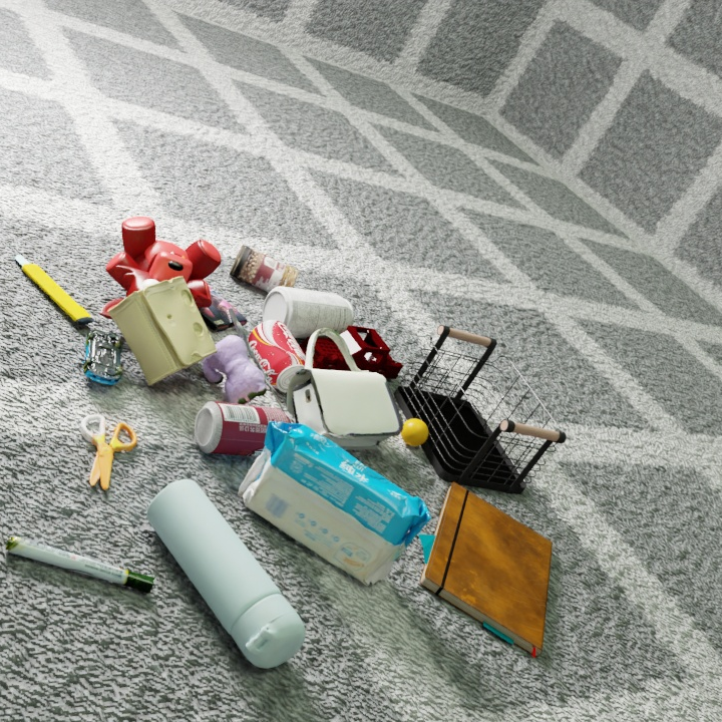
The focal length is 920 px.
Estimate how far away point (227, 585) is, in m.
0.896
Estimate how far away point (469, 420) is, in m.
1.322
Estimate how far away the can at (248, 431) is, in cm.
114.3
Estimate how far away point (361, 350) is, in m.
1.413
